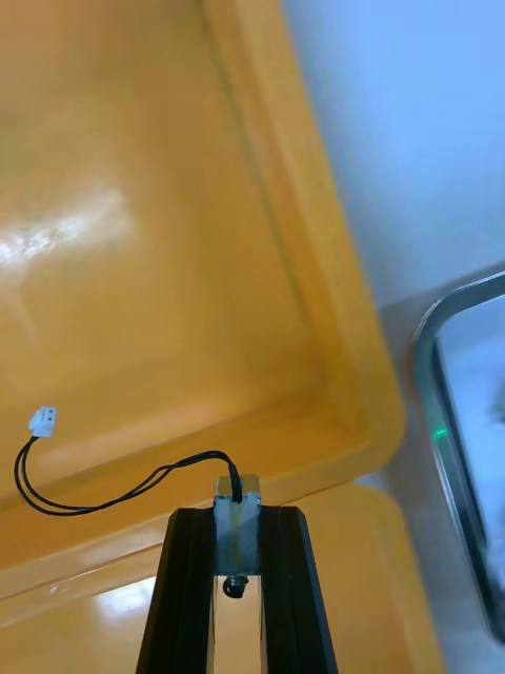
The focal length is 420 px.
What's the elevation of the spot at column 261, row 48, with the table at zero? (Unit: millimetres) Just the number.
69
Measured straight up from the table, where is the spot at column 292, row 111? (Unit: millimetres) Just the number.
69
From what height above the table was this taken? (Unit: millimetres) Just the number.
237
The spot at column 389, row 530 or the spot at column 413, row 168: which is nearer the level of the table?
spot at column 413, row 168
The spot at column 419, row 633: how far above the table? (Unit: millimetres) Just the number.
67
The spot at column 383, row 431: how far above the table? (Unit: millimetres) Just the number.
67
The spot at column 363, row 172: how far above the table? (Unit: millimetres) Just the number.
0
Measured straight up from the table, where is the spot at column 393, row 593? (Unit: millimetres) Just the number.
67
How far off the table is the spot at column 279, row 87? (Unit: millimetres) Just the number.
69
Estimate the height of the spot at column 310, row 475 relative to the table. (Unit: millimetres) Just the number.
67
